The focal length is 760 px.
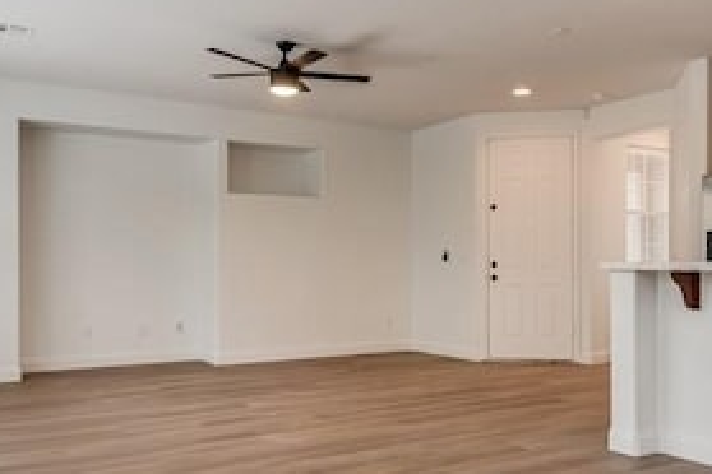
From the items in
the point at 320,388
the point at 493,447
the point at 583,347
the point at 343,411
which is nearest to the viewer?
the point at 493,447

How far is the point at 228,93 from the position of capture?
7727 millimetres

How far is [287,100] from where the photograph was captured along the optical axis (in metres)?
8.00

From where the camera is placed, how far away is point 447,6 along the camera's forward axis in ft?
16.3

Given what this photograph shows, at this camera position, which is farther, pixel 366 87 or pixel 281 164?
pixel 281 164

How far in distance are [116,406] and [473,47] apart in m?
3.93

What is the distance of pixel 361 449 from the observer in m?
4.48

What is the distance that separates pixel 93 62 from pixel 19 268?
2189 millimetres

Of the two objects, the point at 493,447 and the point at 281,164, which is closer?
the point at 493,447

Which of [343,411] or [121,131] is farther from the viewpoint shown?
[121,131]

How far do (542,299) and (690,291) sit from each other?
4155 mm

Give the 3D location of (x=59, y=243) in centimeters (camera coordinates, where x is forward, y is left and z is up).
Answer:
(812, 298, -8)

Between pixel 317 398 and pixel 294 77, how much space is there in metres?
2.55

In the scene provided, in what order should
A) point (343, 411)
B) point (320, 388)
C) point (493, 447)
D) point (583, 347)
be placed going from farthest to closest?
point (583, 347) > point (320, 388) > point (343, 411) > point (493, 447)

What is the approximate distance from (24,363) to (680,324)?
6.45 meters

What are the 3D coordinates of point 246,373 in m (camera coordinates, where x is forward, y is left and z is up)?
(7.72, 1.07, -1.38)

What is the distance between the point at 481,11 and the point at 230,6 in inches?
64.9

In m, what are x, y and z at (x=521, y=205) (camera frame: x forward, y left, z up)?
(8.28, -1.87, 0.35)

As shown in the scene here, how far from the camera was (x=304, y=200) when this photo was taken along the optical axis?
8.92 meters

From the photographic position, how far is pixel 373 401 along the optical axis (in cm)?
602

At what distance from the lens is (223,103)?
26.9 ft

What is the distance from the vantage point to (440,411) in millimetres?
5548

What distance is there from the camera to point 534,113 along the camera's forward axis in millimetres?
8254
